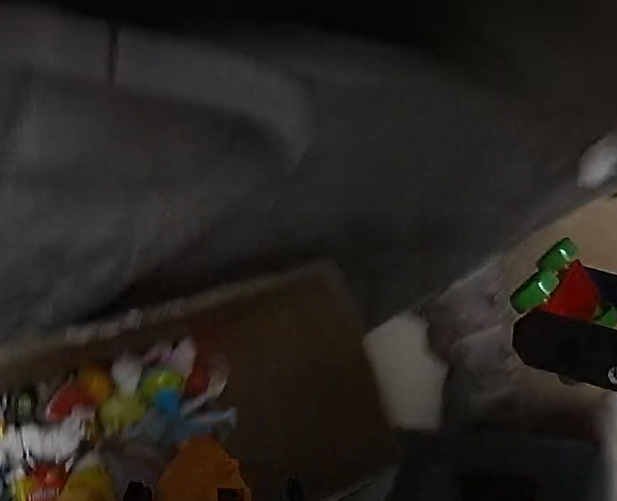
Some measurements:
Measured from the camera, the point at 613,349 is 11.6 cm away.
Measured from the camera, the point at 87,464 is 47.6 cm away.
Measured from the camera, the point at 572,293 is 17.0 cm away.
Measured from the camera, the point at 53,470 is 45.4 cm away.
Measured from the camera, the point at 421,353 is 97.8 cm away.
